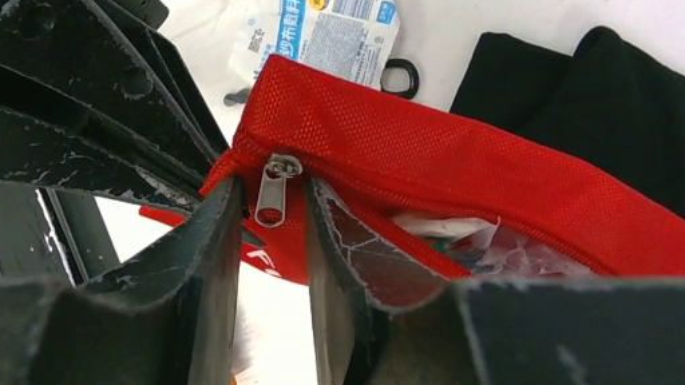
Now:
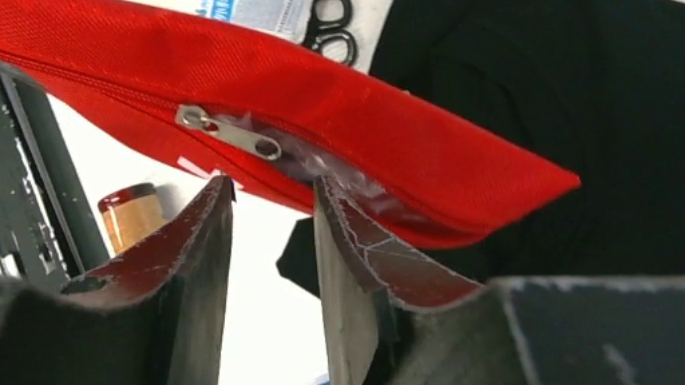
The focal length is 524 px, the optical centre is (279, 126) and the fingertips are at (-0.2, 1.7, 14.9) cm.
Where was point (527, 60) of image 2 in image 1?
[607, 155]
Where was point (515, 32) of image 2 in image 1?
[596, 126]
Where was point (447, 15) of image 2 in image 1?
[523, 100]
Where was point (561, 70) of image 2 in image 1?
[639, 166]
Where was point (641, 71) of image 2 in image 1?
out of view
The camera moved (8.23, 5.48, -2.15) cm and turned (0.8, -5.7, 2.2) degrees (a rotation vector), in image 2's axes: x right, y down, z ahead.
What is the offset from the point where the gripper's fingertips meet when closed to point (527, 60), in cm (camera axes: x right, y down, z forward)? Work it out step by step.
Match in image 1: (607, 155)
Lens distortion: small
Without the rotation = (607, 155) rotated by (-0.8, 5.7, -2.2) degrees = (686, 150)
Parallax in x = 686 - 527 = 159 px
Pixels from centre = 686 - 279 = 407 px
Depth = (focal length × move right - pixels from centre × move ahead) / parallax = (524 × 8.23 - 407 × (-2.15)) / 159 = (4312.52 - (-875.05)) / 159 = 5187.57 / 159 = 32.6 cm
Right of the camera ≈ 15.6 cm
Down from the camera ≈ -4.1 cm
From the fingertips = (right, down, depth) - fingertips = (15.6, -4.1, 32.6) - (-0.2, 1.7, 14.9) = (15.8, -5.8, 17.7) cm
Would the fingertips close on that exact spot? no
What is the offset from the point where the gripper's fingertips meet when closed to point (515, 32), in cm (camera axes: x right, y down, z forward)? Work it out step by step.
Match in image 1: (596, 126)
Lens distortion: small
Without the rotation = (596, 126) rotated by (-0.8, 5.7, -2.2) degrees = (672, 120)
Parallax in x = 672 - 515 = 157 px
Pixels from centre = 672 - 279 = 393 px
Depth = (focal length × move right - pixels from centre × move ahead) / parallax = (524 × 8.23 - 393 × (-2.15)) / 157 = (4312.52 - (-844.95)) / 157 = 5157.47 / 157 = 32.9 cm
Right of the camera ≈ 15.0 cm
Down from the camera ≈ -5.9 cm
From the fingertips = (right, down, depth) - fingertips = (15.0, -5.9, 32.9) - (-0.2, 1.7, 14.9) = (15.2, -7.6, 18.0) cm
Would the fingertips close on that exact spot? no
